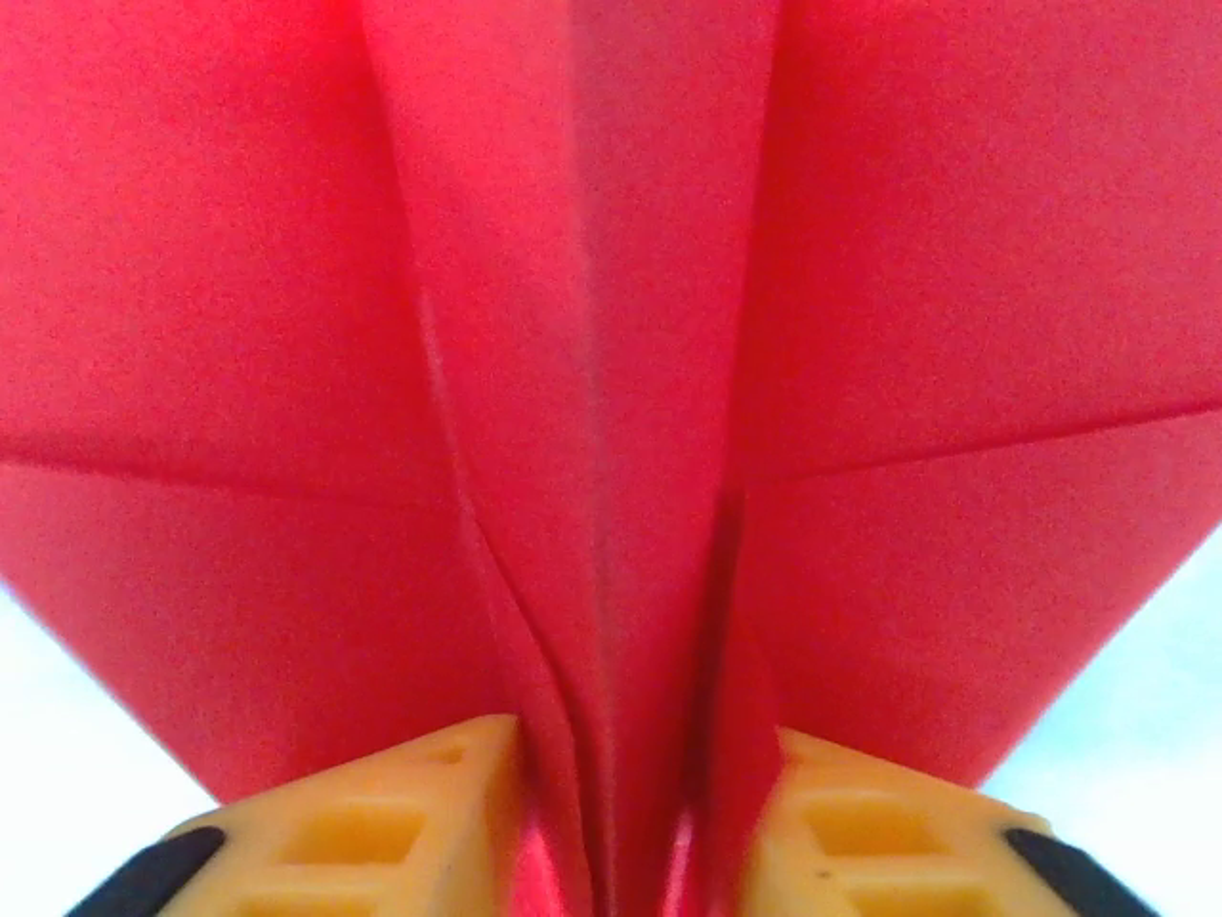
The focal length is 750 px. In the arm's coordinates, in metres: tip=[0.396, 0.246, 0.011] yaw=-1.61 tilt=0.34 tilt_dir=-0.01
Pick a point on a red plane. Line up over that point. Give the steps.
Red plane: at (573, 287)
Spot straight below the gripper: (617, 750)
Error right in the picture ≈ -0.004 m
Error up in the picture ≈ 0.053 m
Picture right, in the arm's axes = (cos(yaw), sin(yaw)) = (cos(-1.61), sin(-1.61)) = (-0.039, -0.999)
Picture up, in the arm's axes = (-sin(yaw), cos(yaw)) = (0.999, -0.039)
Move = error right × picture right + error up × picture up = -0.004 × (-0.039, -0.999) + 0.053 × (0.999, -0.039) = (0.053, 0.002) m
Target = tip + move = (0.396, 0.246) + (0.053, 0.002) = (0.449, 0.248) m
Length of the move = √(0.053² + 0.002²) = 0.053 m
Lined up to begin with (within 0.02 m)? 0.053 ≥ 0.02, so no
